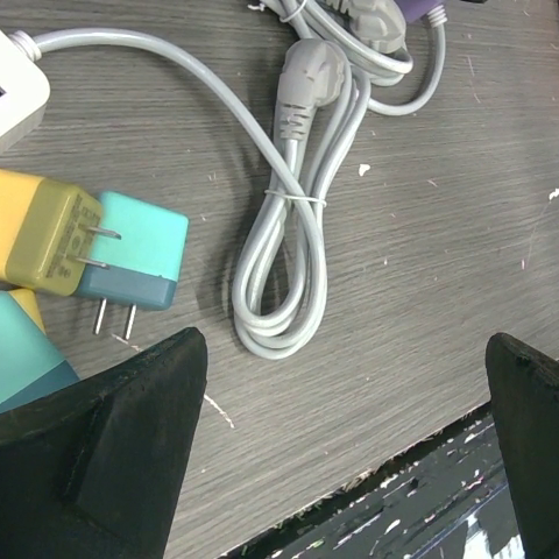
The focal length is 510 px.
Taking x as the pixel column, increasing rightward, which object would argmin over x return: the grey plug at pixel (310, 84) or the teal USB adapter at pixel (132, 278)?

the teal USB adapter

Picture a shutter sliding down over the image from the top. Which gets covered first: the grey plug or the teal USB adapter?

the grey plug

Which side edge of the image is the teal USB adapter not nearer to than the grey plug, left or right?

right

